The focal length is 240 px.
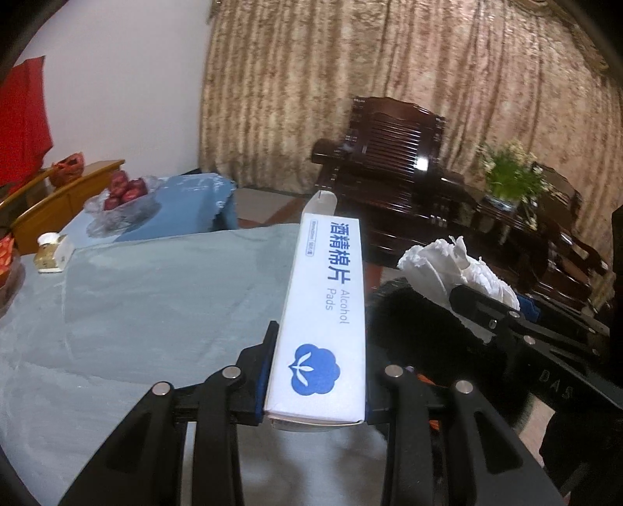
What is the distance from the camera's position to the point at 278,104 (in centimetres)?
175.0

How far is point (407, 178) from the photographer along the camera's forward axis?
1.534 meters

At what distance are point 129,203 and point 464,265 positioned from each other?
0.659 metres

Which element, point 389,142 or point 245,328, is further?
point 389,142

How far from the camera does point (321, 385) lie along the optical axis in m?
0.069

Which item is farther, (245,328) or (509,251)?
(509,251)

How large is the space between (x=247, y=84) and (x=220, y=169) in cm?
93.1

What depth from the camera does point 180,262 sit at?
404 mm

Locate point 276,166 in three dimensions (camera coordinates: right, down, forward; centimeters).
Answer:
(-32.9, -91.8, 208.1)

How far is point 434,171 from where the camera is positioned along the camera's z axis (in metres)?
1.205

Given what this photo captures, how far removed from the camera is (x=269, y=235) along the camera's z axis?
48.8 cm

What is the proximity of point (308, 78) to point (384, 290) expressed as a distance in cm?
201.7

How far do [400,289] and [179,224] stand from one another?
55.0cm

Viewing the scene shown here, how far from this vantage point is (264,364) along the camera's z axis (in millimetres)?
80

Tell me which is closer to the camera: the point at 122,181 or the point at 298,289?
the point at 298,289

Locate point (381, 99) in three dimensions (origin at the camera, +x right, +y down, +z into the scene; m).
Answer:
(0.519, -1.248, 1.422)

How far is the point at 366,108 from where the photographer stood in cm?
144.9

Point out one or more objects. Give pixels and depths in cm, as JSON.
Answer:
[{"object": "alcohol-pad box", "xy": [327, 303], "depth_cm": 9.0}]
